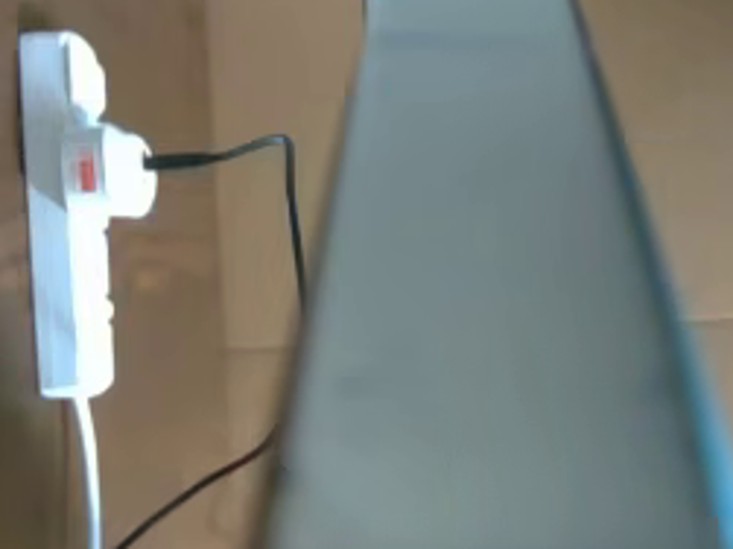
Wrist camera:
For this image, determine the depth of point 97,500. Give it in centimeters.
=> 60.9 cm
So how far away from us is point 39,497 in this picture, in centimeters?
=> 55.2 cm
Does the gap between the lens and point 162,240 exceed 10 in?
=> yep
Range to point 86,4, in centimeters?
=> 67.0 cm
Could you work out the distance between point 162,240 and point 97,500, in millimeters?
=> 256 mm
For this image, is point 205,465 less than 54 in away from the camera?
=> yep
